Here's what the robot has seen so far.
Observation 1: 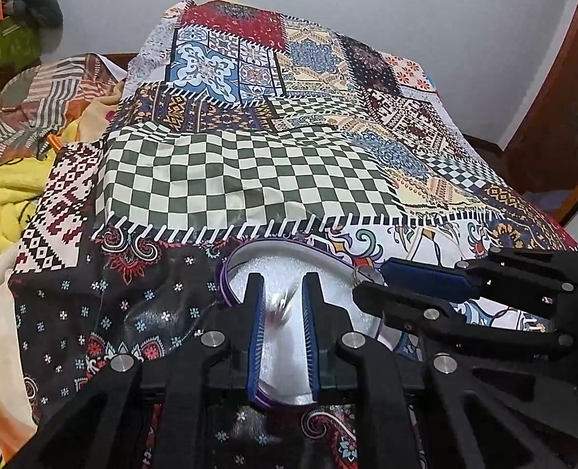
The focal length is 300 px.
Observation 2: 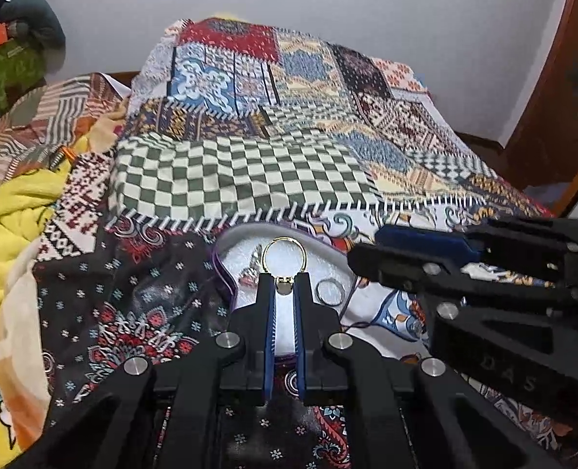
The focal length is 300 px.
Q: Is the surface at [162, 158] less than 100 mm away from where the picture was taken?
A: No
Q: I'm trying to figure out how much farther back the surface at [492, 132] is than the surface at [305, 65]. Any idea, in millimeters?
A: Approximately 1217 mm
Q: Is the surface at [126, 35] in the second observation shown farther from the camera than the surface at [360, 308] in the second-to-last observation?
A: Yes
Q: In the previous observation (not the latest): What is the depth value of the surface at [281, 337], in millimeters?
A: Approximately 160 mm
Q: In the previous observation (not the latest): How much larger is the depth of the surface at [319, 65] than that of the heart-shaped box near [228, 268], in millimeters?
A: Approximately 408 mm
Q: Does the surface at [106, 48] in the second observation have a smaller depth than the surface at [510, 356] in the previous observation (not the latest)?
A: No
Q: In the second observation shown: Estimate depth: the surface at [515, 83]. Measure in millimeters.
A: Approximately 1474 mm
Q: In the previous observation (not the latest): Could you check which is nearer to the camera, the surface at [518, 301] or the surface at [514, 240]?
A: The surface at [518, 301]
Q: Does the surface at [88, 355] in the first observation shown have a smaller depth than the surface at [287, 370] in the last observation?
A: Yes
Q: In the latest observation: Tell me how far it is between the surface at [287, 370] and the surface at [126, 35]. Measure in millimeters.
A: Approximately 1565 mm
